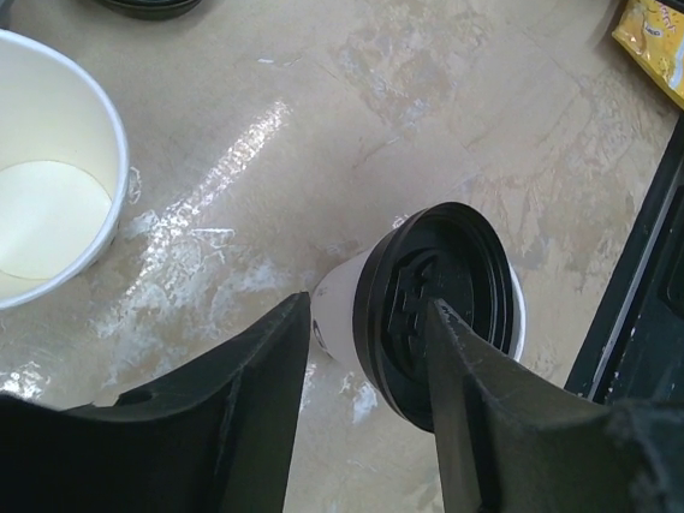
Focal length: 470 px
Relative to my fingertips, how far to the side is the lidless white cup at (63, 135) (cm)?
left by 13.8 centimeters
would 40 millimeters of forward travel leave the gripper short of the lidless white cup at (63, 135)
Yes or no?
yes
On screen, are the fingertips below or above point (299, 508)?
above
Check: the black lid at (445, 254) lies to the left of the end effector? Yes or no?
no
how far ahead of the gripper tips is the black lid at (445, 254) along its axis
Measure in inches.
approximately 2.0 inches
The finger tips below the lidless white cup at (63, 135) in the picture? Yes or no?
yes
